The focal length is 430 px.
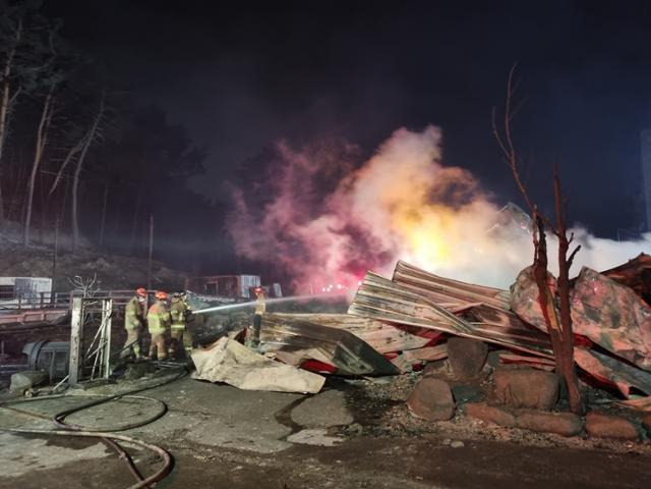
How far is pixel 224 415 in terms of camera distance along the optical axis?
663 cm

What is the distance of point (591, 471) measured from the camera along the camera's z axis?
425 centimetres

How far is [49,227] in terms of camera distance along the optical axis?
42.2 metres

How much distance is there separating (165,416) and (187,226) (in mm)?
55728

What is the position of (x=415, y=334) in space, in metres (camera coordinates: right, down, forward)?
(1.68, 1.68, 7.95)

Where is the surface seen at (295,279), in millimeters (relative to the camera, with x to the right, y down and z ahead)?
(-2762, 3230, 39250)

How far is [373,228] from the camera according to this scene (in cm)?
1905

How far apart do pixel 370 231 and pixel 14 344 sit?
46.8ft

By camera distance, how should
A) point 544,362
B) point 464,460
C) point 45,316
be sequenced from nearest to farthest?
point 464,460 < point 544,362 < point 45,316

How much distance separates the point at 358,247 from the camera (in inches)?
880

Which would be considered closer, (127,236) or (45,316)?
(45,316)

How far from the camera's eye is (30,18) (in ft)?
78.1

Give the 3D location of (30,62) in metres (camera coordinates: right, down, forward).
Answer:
(-17.32, -10.64, 25.00)

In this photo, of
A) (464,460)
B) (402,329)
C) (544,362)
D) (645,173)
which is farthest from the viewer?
(645,173)

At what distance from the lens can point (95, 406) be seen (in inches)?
280

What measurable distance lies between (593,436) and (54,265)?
96.4 ft

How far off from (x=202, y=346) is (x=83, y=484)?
516 centimetres

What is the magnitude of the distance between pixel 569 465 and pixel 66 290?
3065cm

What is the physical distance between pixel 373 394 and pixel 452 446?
8.16 feet

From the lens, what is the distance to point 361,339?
842 centimetres

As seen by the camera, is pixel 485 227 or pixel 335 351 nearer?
pixel 335 351

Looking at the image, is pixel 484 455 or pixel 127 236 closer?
pixel 484 455

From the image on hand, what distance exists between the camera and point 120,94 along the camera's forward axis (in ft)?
107
